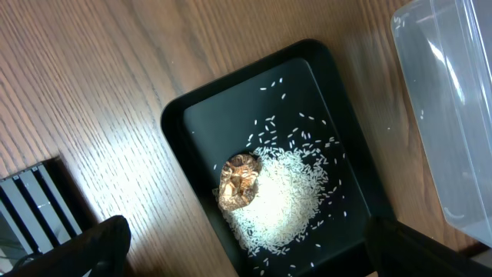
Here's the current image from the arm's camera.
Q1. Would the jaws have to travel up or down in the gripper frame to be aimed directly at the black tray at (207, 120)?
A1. Down.

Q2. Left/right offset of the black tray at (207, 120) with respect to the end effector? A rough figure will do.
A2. Left: 45 mm.

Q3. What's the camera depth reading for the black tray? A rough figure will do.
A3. 285 mm.

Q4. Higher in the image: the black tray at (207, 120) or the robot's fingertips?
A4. The black tray at (207, 120).

